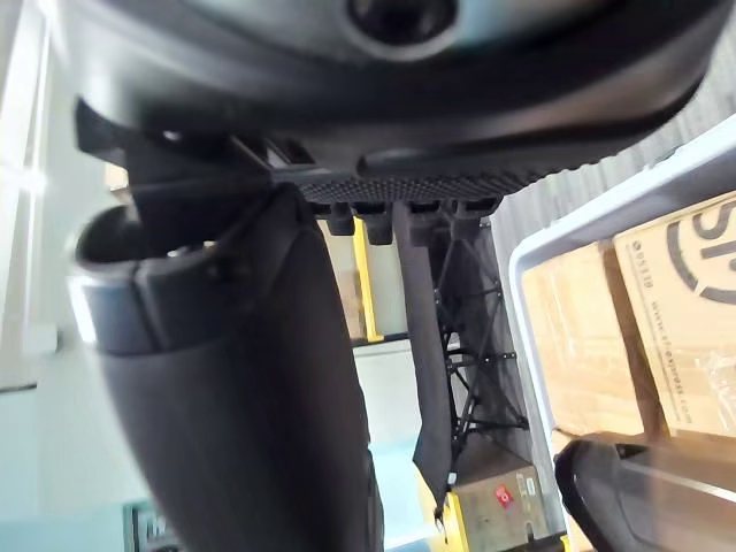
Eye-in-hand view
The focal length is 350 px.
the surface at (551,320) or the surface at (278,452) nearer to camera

the surface at (278,452)

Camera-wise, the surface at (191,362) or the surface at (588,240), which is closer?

the surface at (191,362)

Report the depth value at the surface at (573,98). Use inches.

1.8 inches

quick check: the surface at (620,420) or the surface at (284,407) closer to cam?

the surface at (284,407)

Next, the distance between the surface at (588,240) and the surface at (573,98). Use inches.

16.2 inches

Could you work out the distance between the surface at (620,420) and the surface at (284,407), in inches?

16.4 inches

